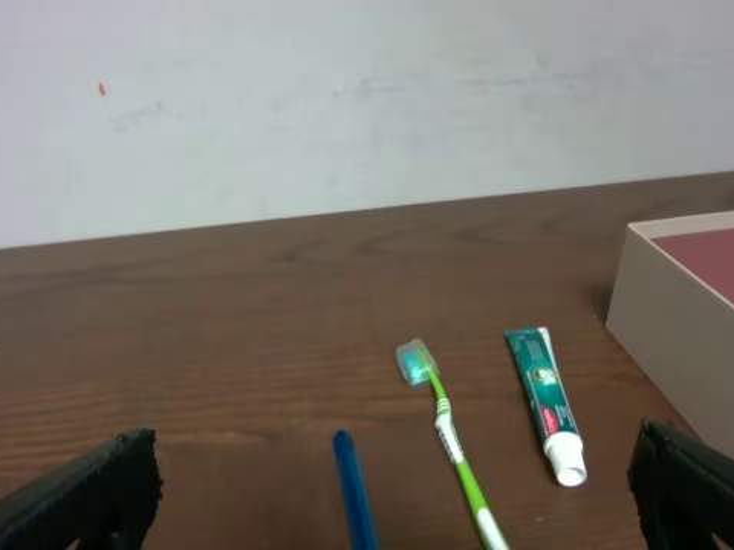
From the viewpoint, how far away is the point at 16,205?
0.594 metres

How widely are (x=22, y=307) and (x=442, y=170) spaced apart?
0.477 metres

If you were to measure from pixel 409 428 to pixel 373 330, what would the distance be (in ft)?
0.362

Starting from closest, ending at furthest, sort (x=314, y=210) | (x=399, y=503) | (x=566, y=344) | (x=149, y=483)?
1. (x=149, y=483)
2. (x=399, y=503)
3. (x=566, y=344)
4. (x=314, y=210)

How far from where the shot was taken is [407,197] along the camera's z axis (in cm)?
63.4

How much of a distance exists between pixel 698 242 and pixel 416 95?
13.34 inches

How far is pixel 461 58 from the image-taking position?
1.821 feet

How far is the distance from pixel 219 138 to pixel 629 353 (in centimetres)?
47.5

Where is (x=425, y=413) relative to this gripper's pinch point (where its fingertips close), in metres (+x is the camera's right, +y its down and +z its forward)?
(0.037, 0.059, 0.237)

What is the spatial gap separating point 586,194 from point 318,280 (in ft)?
1.220

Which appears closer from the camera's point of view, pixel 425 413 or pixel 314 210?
pixel 425 413

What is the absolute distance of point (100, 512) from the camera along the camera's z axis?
3.09 inches

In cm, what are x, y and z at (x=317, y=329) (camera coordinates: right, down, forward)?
(-4.2, 4.6, 42.4)

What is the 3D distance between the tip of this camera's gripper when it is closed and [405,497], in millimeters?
207

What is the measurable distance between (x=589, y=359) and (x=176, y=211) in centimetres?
49.3

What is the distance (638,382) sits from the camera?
1.111 feet

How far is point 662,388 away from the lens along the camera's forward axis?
325mm

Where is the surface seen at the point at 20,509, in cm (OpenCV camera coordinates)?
(-4.4, 3.0, 6.5)

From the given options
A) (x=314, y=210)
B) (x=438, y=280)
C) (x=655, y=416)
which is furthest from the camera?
(x=314, y=210)

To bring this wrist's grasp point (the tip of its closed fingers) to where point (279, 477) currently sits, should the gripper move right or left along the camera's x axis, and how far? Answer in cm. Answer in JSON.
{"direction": "left", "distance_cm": 5.5}

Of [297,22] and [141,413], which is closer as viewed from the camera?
[141,413]

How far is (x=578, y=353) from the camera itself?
37.0 centimetres

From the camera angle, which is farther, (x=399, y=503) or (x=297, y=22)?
(x=297, y=22)

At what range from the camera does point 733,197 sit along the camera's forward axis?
0.584 meters

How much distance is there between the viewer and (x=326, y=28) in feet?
1.735

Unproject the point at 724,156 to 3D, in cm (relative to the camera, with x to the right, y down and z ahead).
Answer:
(48.2, -16.0, 64.6)

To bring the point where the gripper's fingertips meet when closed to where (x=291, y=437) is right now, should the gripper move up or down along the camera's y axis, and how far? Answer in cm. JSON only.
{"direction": "down", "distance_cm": 7.2}
